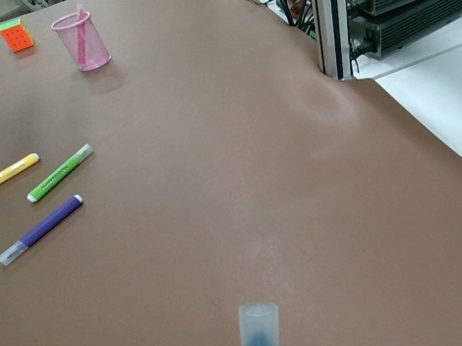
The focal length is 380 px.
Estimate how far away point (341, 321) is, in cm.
36.2
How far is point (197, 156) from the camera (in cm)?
58.1
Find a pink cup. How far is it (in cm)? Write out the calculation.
Location: (82, 40)
Edge pixels: (68, 15), (94, 68)
Size in the image = √((94 − 68)² + (68 − 15)²) = 59 px
Actual size ≈ 13.1 cm
Depth = focal length × actual size ÷ size in the image = 380 × 13.1 ÷ 59 = 84.4 cm
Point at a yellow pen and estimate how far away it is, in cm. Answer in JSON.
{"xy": [27, 161], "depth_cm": 64.7}
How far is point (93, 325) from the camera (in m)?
0.41
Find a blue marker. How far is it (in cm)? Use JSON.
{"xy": [75, 201], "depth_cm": 55.1}
